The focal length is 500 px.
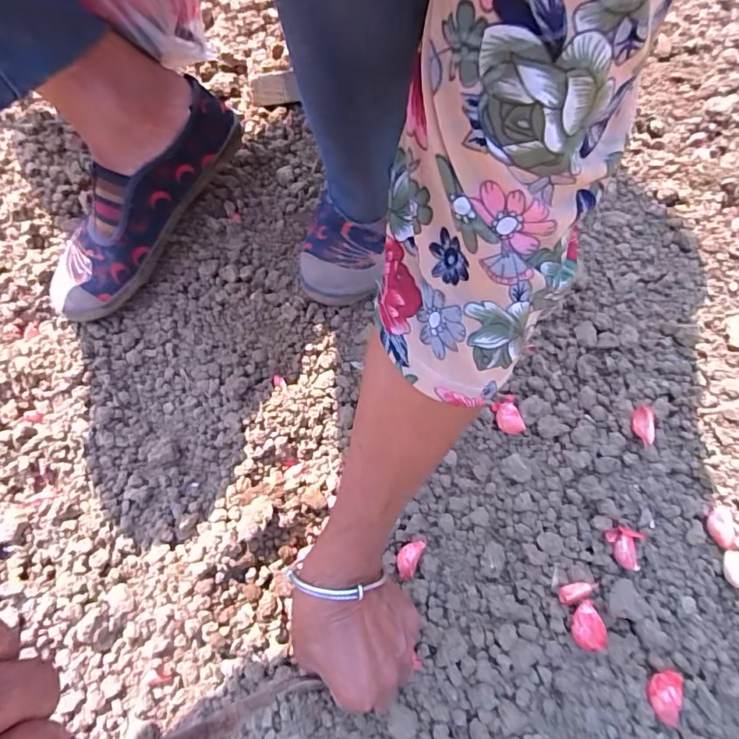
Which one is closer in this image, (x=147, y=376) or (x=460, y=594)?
(x=460, y=594)

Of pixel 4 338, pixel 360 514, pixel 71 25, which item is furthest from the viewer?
pixel 4 338

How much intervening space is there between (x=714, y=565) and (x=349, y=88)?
431 millimetres

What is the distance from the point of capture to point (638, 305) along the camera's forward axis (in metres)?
0.46

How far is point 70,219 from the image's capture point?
0.50 metres

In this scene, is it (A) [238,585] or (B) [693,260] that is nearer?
(A) [238,585]

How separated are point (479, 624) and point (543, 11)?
0.39 m

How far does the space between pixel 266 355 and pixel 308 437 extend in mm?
85

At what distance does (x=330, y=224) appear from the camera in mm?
453

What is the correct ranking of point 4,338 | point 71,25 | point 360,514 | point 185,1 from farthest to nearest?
point 4,338, point 185,1, point 71,25, point 360,514

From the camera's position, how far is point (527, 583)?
0.40 metres

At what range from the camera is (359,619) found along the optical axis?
322 millimetres

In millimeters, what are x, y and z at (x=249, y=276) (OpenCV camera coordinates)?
(-113, -88, 472)

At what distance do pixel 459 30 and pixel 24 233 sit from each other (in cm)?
50.3

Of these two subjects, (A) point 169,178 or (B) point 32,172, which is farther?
(B) point 32,172

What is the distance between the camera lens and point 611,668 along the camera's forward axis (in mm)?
382

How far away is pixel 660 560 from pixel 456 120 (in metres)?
0.39

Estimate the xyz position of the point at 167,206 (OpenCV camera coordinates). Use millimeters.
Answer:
(-179, -145, 447)

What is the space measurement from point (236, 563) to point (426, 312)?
28.6 centimetres

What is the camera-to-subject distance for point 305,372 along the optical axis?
45.5cm

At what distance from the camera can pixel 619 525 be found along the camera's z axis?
15.83 inches

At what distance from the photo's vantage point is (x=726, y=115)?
1.695 ft

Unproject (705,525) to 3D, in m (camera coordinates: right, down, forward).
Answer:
(0.269, 0.125, 0.402)
